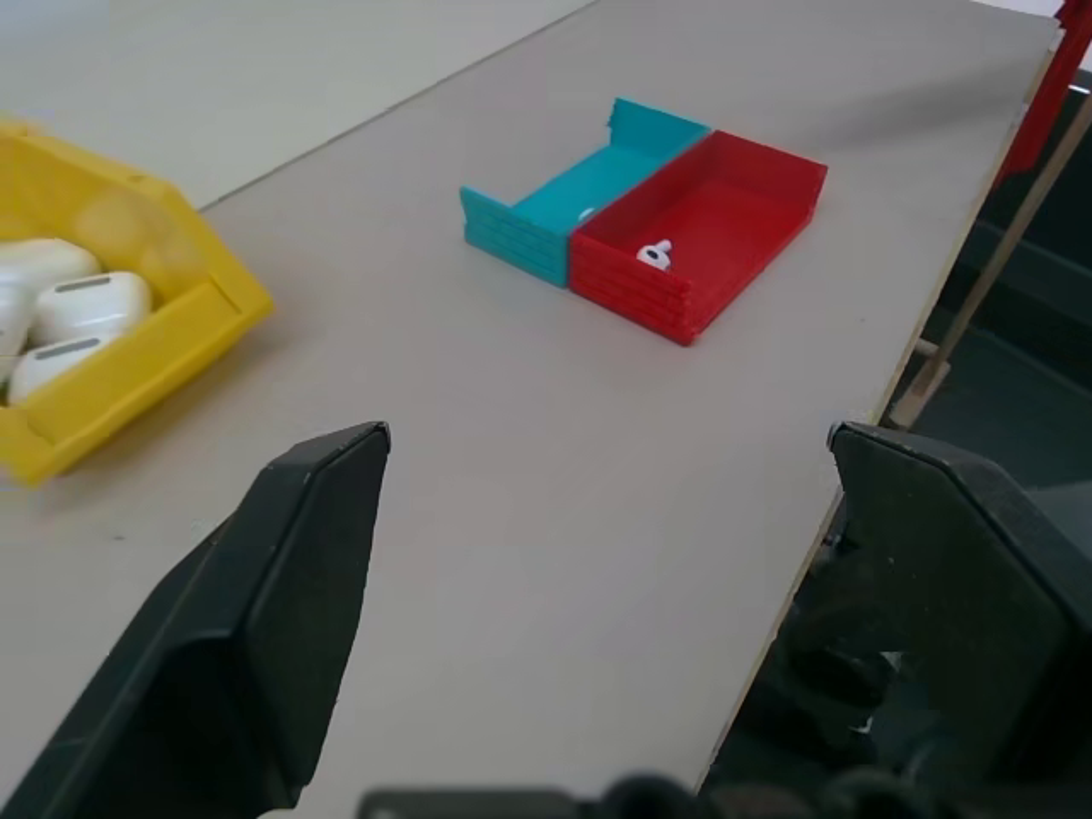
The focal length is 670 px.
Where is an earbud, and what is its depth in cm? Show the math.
Pixel: (111, 302)
Endpoints: (36, 315), (151, 297)
Span in the image = sqrt((151 - 36)**2 + (315 - 297)**2) = 116 px
True span ~ 4.9 cm
Distance from the camera = focal length * true span / span in the image = 670 * 4.9 / 116 = 28.3 cm
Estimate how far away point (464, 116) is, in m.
0.477
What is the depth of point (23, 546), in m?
0.244
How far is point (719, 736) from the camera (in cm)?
20.2
